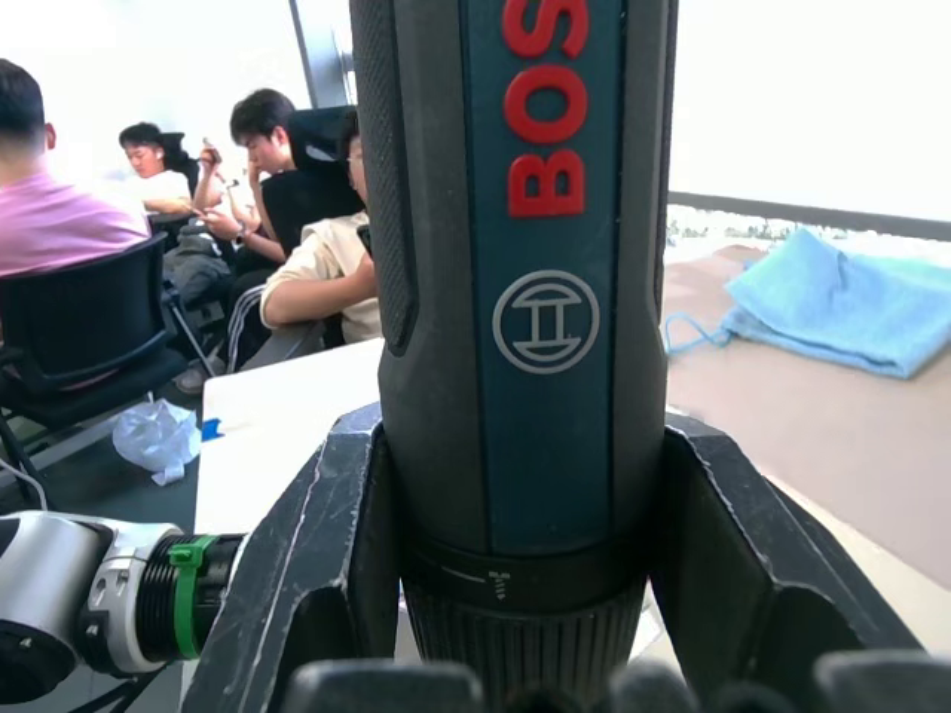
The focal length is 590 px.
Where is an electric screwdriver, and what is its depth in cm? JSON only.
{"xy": [516, 115], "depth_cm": 5.7}
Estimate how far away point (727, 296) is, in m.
0.67
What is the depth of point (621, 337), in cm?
6.4
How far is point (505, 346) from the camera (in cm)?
6.3
